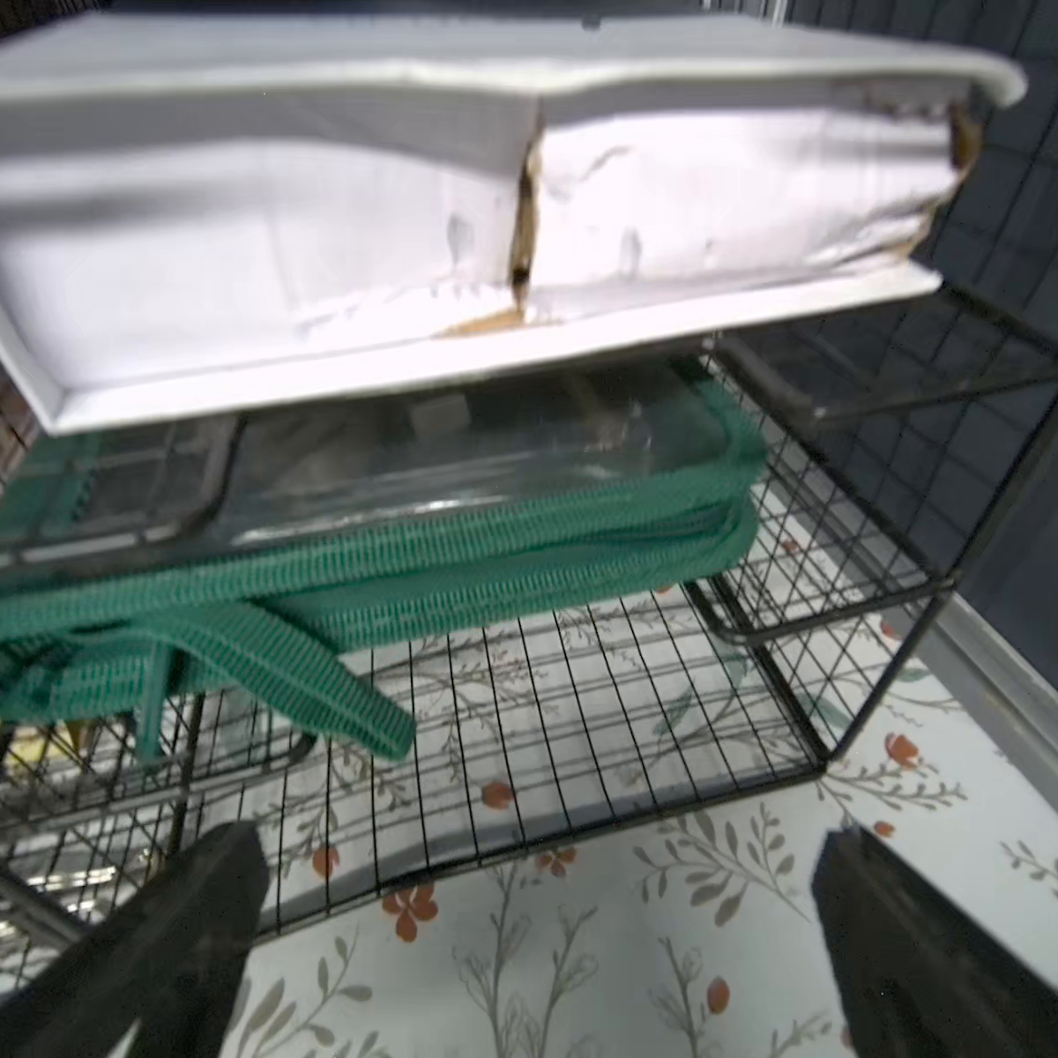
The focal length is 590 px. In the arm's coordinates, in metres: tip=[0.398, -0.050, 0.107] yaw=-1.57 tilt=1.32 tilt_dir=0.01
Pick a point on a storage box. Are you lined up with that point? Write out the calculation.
Storage box: pixel (239, 211)
Where the gripper would land if lowered vertically: (550, 1019)
Offset right in the picture ≈ -0.044 m
Offset up in the picture ≈ 0.050 m
Picture right, in the arm's axes = (cos(yaw), sin(yaw)) = (cos(-1.57), sin(-1.57)) = (0.001, -1.000)
Picture up, in the arm's axes = (-sin(yaw), cos(yaw)) = (1.000, 0.001)
Move = offset right × picture right + offset up × picture up = -0.044 × (0.001, -1.000) + 0.050 × (1.000, 0.001) = (0.050, 0.044) m
Goal = tip + move = (0.398, -0.050) + (0.050, 0.044) = (0.448, -0.006) m
Length of the move = √(0.050² + 0.044²) = 0.067 m
Lined up (within 0.02 m)? 0.067 ≥ 0.02, so no
